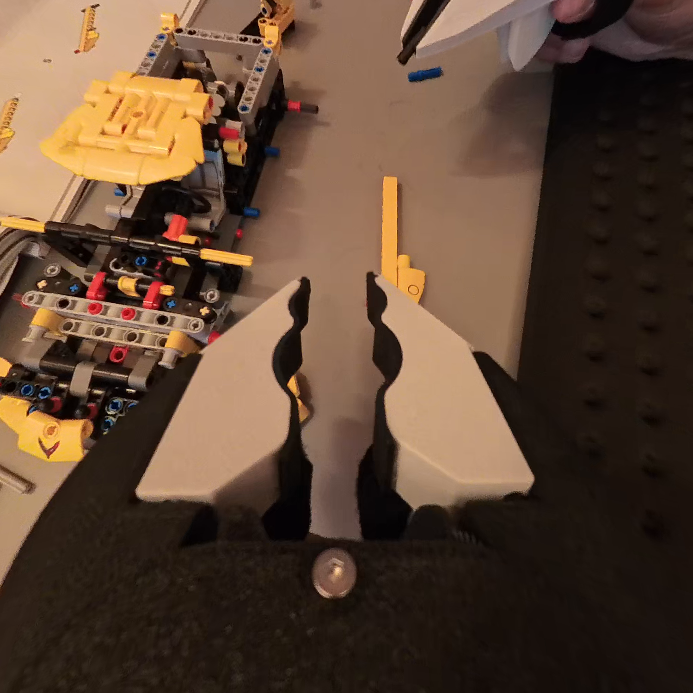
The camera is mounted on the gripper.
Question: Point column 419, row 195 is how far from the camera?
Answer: Depth: 0.22m.

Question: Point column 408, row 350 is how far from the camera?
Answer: Depth: 0.10m.

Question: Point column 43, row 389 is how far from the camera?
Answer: Depth: 0.16m.

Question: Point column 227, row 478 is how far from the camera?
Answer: Depth: 0.07m.

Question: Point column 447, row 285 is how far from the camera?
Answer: Depth: 0.20m.

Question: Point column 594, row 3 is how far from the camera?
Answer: Depth: 0.15m.

